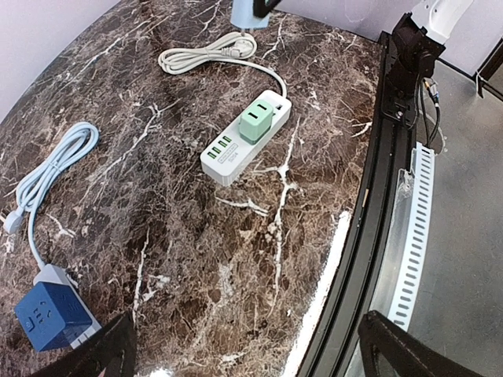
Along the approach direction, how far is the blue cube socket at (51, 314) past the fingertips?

7.2cm

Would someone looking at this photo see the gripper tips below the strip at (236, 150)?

yep

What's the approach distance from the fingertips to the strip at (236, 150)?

27.5cm

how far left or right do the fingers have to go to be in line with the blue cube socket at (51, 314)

20.0cm to the left

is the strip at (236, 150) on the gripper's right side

nope

